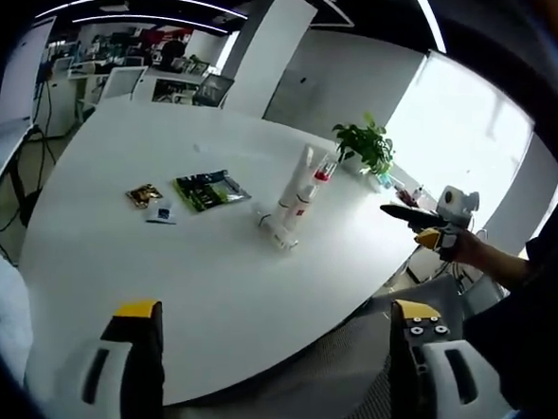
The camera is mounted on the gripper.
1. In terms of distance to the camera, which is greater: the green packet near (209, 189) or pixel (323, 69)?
pixel (323, 69)
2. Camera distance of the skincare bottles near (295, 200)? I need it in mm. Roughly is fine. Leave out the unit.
418
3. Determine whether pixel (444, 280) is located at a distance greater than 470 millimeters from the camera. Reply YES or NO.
NO
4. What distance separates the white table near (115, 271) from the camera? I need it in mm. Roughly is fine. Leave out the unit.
204
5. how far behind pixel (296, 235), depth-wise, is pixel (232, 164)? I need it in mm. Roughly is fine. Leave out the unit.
133
